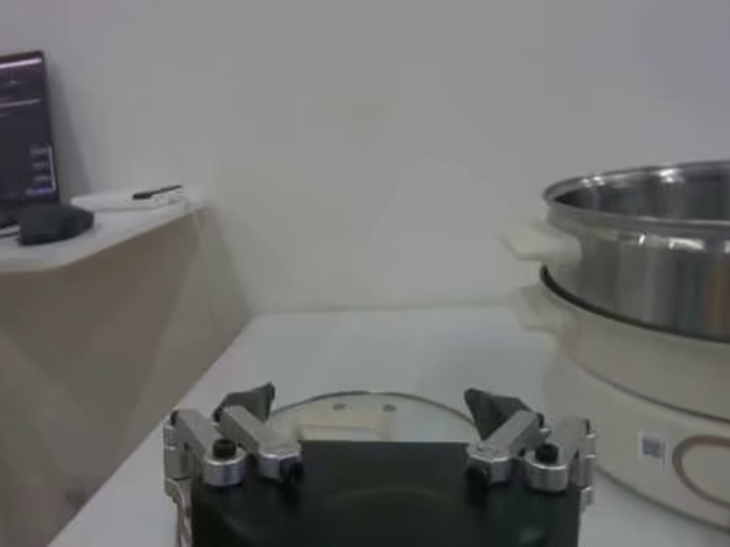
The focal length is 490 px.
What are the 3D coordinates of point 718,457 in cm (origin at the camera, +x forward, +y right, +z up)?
(32.8, 23.6, -12.2)

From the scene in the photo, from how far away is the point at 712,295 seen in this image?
0.978ft

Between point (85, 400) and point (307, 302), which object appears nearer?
point (307, 302)

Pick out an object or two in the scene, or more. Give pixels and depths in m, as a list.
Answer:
- cover [366, 409]: 0.545 m

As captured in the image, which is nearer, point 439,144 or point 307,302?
point 439,144

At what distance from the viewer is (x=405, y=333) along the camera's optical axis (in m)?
0.71

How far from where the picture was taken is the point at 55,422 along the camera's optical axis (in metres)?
1.03

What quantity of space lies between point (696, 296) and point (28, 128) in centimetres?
93.3

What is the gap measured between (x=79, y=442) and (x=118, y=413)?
14.2 centimetres

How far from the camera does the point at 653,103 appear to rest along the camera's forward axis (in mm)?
659

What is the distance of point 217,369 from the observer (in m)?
0.68

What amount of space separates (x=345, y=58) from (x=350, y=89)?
0.04 m

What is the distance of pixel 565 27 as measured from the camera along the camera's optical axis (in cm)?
65.2

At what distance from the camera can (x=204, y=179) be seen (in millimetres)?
800

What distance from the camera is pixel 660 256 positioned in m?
0.31

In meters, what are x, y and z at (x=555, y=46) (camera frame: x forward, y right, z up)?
(0.661, 0.255, 0.305)

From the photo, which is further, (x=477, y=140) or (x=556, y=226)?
(x=477, y=140)

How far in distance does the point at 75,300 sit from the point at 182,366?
24.1cm
